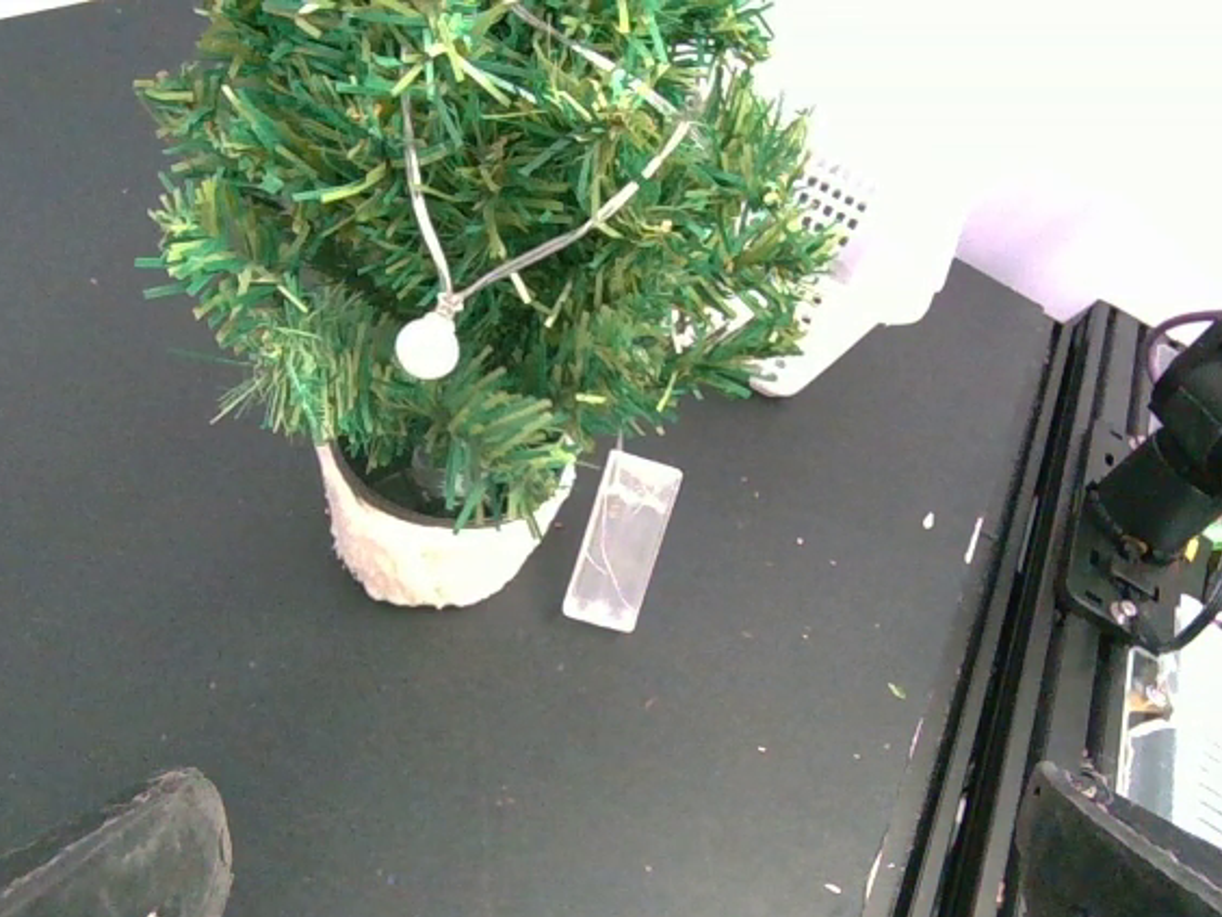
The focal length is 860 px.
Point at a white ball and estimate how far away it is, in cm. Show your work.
Location: (430, 352)
Opposite edges: (395, 345), (458, 345)
Span in the image = 458 − 395 = 63 px
Actual span ≈ 1.6 cm
Distance = focal length × actual span ÷ span in the image = 860 × 1.6 ÷ 63 = 21.8 cm
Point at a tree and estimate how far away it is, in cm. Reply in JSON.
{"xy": [540, 107], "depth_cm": 18.1}
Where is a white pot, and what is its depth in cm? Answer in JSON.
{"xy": [410, 562], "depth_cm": 33.3}
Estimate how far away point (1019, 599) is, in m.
0.493
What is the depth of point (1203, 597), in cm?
52.2
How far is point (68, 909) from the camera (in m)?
0.069
